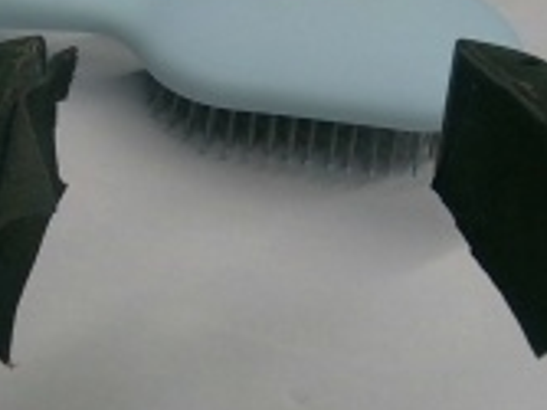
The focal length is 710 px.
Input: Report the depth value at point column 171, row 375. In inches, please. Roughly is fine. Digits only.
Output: 7
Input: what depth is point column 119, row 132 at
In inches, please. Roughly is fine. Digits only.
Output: 9
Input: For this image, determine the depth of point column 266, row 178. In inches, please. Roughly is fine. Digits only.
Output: 9
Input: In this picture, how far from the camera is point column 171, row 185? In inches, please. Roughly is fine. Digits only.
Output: 8
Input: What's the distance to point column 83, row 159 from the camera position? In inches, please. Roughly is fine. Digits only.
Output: 8
